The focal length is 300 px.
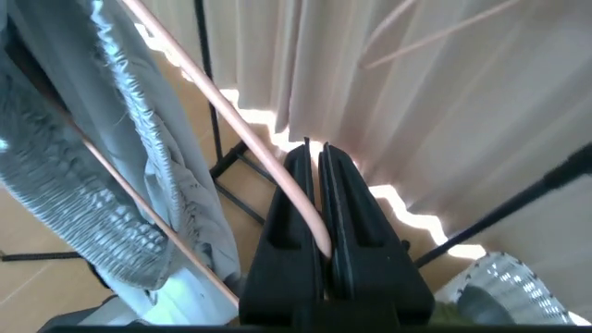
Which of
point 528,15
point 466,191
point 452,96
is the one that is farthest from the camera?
point 466,191

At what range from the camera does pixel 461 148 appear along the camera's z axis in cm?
87.1

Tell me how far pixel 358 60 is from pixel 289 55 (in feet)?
0.767

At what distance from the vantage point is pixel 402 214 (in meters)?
1.098

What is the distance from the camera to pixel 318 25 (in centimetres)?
78.0

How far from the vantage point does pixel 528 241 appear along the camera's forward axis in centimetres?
93.6

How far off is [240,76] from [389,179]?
0.670m

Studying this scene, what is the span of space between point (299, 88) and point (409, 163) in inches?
17.67

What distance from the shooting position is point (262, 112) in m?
1.222

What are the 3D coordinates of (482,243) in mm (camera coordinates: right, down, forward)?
(662, 273, 1070)

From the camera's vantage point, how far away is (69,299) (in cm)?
87.5

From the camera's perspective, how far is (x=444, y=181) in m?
1.004

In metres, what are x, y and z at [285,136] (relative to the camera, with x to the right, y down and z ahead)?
(-0.042, -0.122, 1.214)

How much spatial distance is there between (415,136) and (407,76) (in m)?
0.206

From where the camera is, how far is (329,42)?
82.3 centimetres

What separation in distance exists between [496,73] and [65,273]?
1288mm

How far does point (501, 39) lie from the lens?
0.611 metres

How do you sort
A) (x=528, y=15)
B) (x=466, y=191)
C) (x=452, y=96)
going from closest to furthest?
(x=528, y=15) → (x=452, y=96) → (x=466, y=191)

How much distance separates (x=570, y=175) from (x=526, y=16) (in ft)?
1.184

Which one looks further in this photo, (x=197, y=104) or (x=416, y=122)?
(x=197, y=104)

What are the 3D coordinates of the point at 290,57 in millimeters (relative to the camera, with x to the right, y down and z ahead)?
(-16, -335, 929)

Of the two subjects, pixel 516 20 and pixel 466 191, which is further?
pixel 466 191

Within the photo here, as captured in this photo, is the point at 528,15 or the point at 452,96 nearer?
the point at 528,15
